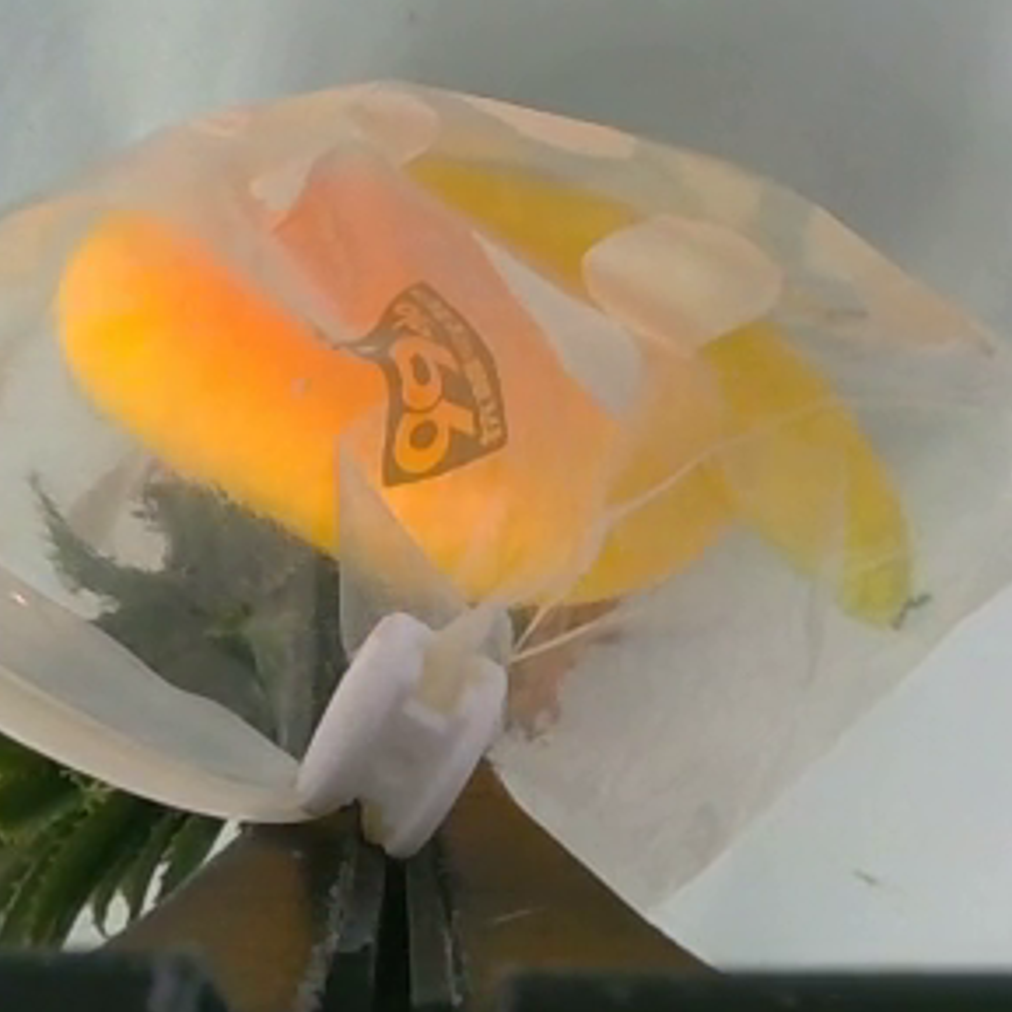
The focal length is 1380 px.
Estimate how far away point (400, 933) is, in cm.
9.2
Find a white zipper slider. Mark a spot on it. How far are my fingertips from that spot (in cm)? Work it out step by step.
Where the fingertips would meet: pixel (391, 693), depth ≈ 14.9 cm
White zipper slider: pixel (414, 716), depth ≈ 11.3 cm
Ahead = object depth − fingertip depth = 11.3 − 14.9 = -3.6 cm
Right of the fingertips ≈ 0.2 cm
Down from the fingertips ≈ -0.2 cm
Total distance = √(ahead² + right² + down²) = √((-3.6)² + 0.2² + (-0.2)²) = 3.6 cm
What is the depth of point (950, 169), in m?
0.312
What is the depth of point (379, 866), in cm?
9.8
